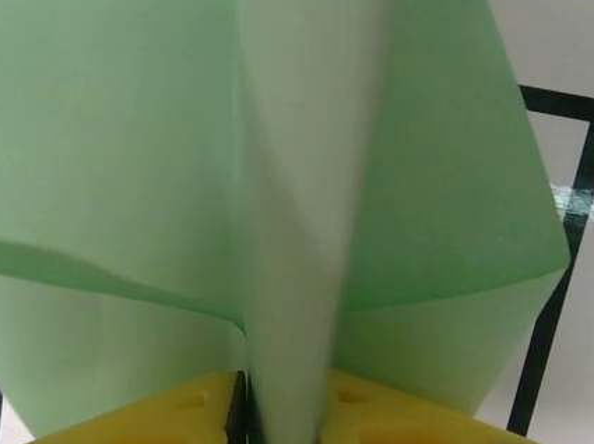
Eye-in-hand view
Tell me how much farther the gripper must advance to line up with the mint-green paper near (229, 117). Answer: 1.9 cm
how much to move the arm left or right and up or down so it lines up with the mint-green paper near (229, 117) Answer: Left: 0.7 cm, then up: 4.3 cm
